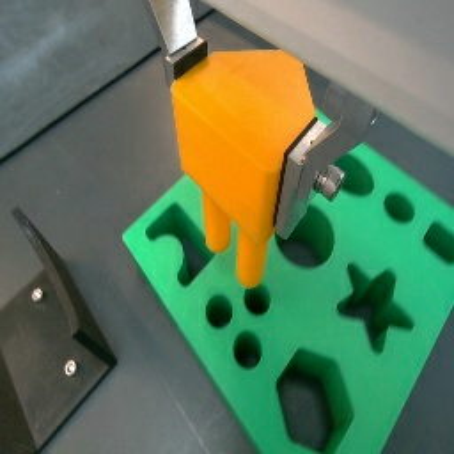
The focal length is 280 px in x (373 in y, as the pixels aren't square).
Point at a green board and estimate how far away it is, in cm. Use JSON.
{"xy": [362, 302], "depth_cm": 26.0}
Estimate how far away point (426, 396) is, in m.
0.232
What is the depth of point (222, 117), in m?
0.123
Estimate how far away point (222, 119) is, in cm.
12.3
